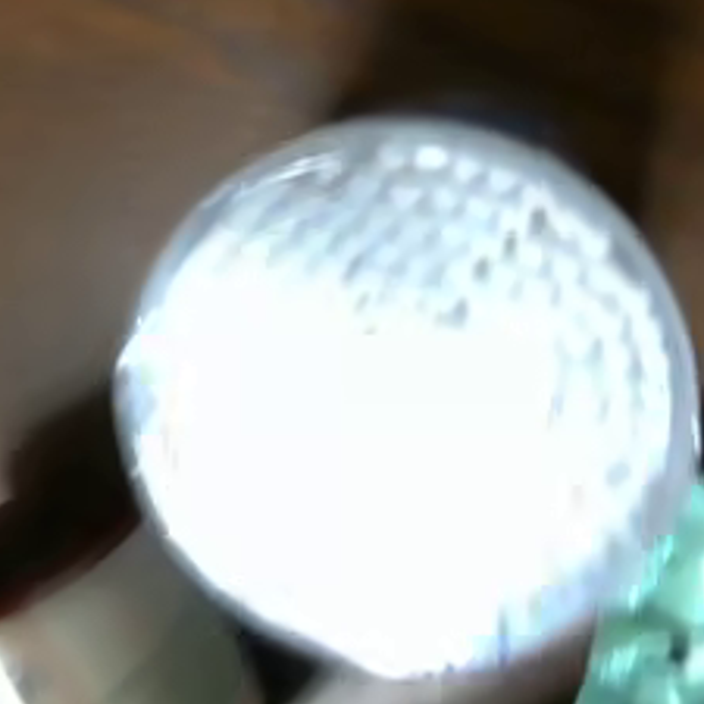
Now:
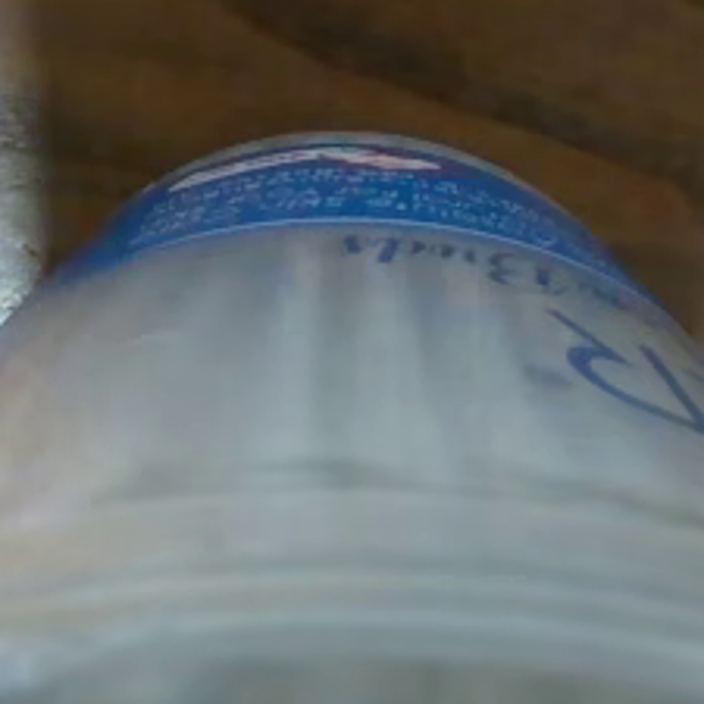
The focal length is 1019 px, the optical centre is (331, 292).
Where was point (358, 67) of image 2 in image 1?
[477, 61]
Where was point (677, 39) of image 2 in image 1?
[641, 47]
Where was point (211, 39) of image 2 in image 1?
[405, 48]
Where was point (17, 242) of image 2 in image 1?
hidden
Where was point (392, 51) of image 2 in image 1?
[494, 54]
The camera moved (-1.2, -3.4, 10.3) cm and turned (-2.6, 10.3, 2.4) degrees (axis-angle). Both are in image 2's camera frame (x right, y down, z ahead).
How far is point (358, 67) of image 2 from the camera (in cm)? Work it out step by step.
Same point in image 1: (477, 61)
Lens distortion: small
Without the rotation = (477, 61) rotated by (2.6, -10.3, -2.4) degrees = (283, 12)
Disparity in x = 283 - 358 = -75 px
Pixels from centre = 283 - 331 = -48 px
Depth = (focal length * move right - pixels from centre * move ahead) / disparity = (1019 * (-1.2) - (-48) * 10.3) / (-75) = (-1222.8 - (-494.4)) / (-75) = -728.4 / (-75) = 9.7 cm
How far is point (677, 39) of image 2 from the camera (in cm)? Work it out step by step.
Same point in image 1: (641, 47)
Lens distortion: small
Without the rotation = (641, 47) rotated by (2.6, -10.3, -2.4) degrees = (441, -1)
Disparity in x = 441 - 677 = -236 px
Pixels from centre = 441 - 331 = 110 px
Depth = (focal length * move right - pixels from centre * move ahead) / disparity = (1019 * (-1.2) - 110 * 10.3) / (-236) = (-1222.8 - 1133) / (-236) = -2355.8 / (-236) = 10.0 cm
